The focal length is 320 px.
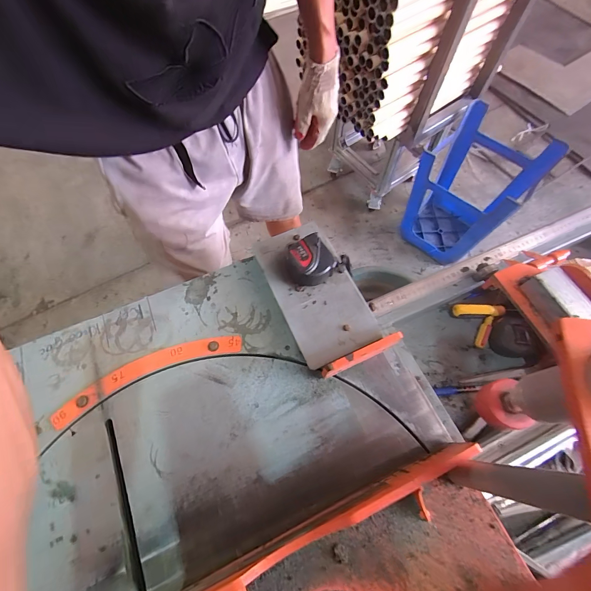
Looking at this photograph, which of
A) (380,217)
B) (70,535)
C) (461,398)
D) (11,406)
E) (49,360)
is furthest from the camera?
(380,217)

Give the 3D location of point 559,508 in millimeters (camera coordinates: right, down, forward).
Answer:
(175, 141, 212)

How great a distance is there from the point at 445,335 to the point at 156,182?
0.555m

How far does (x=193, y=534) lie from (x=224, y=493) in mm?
49

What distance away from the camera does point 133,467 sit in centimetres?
38.1

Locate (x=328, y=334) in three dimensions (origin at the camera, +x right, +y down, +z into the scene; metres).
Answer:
(0.042, 0.050, 0.410)

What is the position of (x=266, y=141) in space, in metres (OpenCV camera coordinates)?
(-0.054, -0.293, 0.608)

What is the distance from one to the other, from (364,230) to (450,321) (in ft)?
2.850

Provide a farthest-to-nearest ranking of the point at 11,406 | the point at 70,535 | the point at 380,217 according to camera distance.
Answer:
the point at 380,217 > the point at 70,535 > the point at 11,406

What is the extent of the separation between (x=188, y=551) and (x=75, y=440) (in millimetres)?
188

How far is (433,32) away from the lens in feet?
2.512

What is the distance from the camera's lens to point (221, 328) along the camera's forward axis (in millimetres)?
451

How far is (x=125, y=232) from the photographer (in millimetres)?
1329

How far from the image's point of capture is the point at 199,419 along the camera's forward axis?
406 mm

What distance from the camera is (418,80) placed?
0.898 metres

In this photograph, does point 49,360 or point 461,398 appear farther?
point 461,398

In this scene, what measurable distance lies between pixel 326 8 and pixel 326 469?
0.612m

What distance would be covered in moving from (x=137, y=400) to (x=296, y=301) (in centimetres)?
24.2

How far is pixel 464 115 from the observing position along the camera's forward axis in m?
1.096

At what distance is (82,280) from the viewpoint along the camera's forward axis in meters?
1.245

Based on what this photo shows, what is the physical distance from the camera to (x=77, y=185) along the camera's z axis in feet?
4.377

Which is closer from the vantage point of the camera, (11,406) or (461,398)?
(11,406)

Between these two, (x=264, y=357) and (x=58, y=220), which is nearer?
(x=264, y=357)
